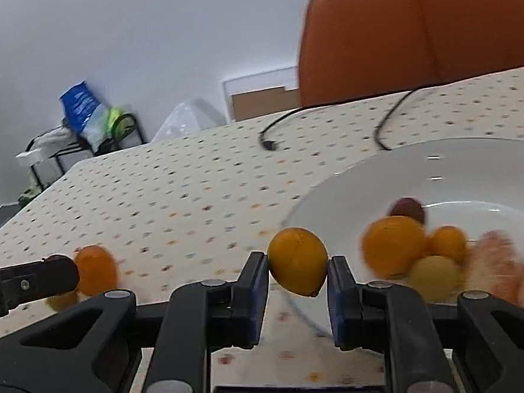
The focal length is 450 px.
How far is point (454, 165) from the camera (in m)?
0.31
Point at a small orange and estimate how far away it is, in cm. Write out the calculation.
Position in the image: (392, 243)
Endpoints: (369, 268), (416, 220)
Apparent size = √((416 − 369)² + (268 − 220)²) = 67 px
True size ≈ 3.8 cm
Distance = focal length × true size ÷ apparent size = 450 × 3.8 ÷ 67 = 25.5 cm
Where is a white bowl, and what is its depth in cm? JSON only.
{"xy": [474, 184], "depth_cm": 29.8}
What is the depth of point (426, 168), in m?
0.32
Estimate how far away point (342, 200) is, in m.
0.30
